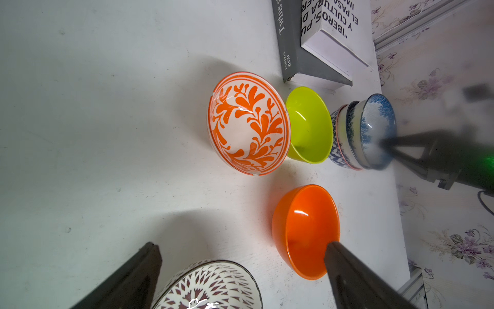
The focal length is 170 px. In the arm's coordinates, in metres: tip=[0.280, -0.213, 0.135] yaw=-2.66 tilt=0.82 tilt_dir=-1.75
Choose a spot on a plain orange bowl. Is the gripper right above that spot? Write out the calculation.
Plain orange bowl: pixel (306, 219)
Going straight down, the gripper lands at: (184, 213)
Error right in the picture ≈ 0.185 m
Error up in the picture ≈ -0.023 m
Picture right, in the arm's axes = (cos(yaw), sin(yaw)) = (cos(-2.66), sin(-2.66)) = (-0.886, -0.463)
Picture up, in the arm's axes = (-sin(yaw), cos(yaw)) = (0.463, -0.886)
Move = error right × picture right + error up × picture up = 0.185 × (-0.886, -0.463) + (-0.023) × (0.463, -0.886) = (-0.175, -0.065) m
New position = tip + move = (0.280, -0.213) + (-0.175, -0.065) = (0.105, -0.278) m
Distance to move = √((-0.175)² + (-0.065)²) = 0.187 m
Lined up (within 0.02 m)? 0.187 ≥ 0.02, so no
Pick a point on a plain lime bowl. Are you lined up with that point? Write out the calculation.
Plain lime bowl: pixel (311, 143)
Going straight down, the gripper lands at: (184, 213)
Error right in the picture ≈ 0.205 m
Error up in the picture ≈ 0.095 m
Picture right, in the arm's axes = (cos(yaw), sin(yaw)) = (cos(-2.66), sin(-2.66)) = (-0.886, -0.463)
Picture up, in the arm's axes = (-sin(yaw), cos(yaw)) = (0.463, -0.886)
Move = error right × picture right + error up × picture up = 0.205 × (-0.886, -0.463) + 0.095 × (0.463, -0.886) = (-0.138, -0.179) m
New position = tip + move = (0.280, -0.213) + (-0.138, -0.179) = (0.142, -0.392) m
Distance to move = √((-0.138)² + (-0.179)²) = 0.226 m
Lined up (within 0.02 m)? 0.226 ≥ 0.02, so no
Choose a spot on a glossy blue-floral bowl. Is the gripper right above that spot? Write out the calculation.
Glossy blue-floral bowl: pixel (371, 120)
Going straight down, the gripper lands at: (184, 213)
Error right in the picture ≈ 0.317 m
Error up in the picture ≈ 0.138 m
Picture right, in the arm's axes = (cos(yaw), sin(yaw)) = (cos(-2.66), sin(-2.66)) = (-0.886, -0.463)
Picture up, in the arm's axes = (-sin(yaw), cos(yaw)) = (0.463, -0.886)
Move = error right × picture right + error up × picture up = 0.317 × (-0.886, -0.463) + 0.138 × (0.463, -0.886) = (-0.217, -0.269) m
New position = tip + move = (0.280, -0.213) + (-0.217, -0.269) = (0.063, -0.482) m
Distance to move = √((-0.217)² + (-0.269)²) = 0.346 m
Lined up (within 0.02 m)? 0.346 ≥ 0.02, so no
